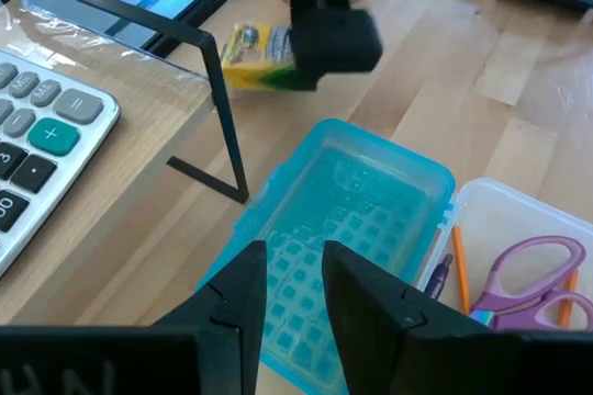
(1) From the camera's viewpoint, would 'go right of the purple scissors at (538,269)' be a good hint for finding the dark pen at (439,273)? Format: JSON
Solution: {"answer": "no"}
(2) Is it untrue that the dark pen at (439,273) is not right of the purple scissors at (538,269)? Format: JSON
Solution: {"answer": "no"}
